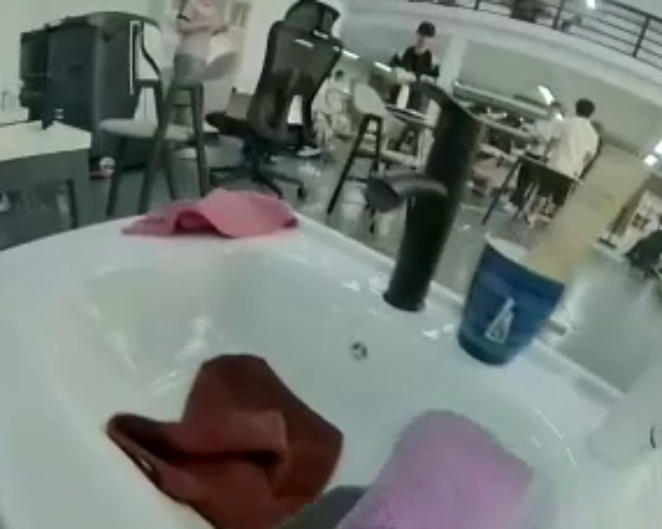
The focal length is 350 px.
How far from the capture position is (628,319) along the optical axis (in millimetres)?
1997

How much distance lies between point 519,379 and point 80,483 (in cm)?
33.4

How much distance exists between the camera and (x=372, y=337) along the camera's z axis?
0.29 meters

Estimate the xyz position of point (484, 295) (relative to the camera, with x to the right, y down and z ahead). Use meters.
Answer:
(0.136, 0.023, 0.298)

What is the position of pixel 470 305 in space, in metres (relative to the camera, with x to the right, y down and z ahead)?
(0.128, 0.033, 0.310)

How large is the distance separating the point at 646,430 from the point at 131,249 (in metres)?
0.48

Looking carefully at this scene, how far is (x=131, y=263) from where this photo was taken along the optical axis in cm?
32.4

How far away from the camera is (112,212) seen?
1568 millimetres

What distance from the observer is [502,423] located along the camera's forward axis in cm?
22.7

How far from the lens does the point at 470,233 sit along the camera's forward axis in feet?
8.53

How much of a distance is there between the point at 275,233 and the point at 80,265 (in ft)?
0.69

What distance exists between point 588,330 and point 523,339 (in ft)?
5.94

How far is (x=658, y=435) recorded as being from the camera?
0.17 m

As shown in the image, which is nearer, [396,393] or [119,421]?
[119,421]

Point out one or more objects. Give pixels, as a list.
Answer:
- purple towel [435,483]

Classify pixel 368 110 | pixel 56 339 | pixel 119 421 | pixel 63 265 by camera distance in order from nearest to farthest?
pixel 119 421 < pixel 56 339 < pixel 63 265 < pixel 368 110

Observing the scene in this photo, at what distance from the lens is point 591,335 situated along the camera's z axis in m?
1.55

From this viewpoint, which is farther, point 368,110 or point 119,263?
point 368,110
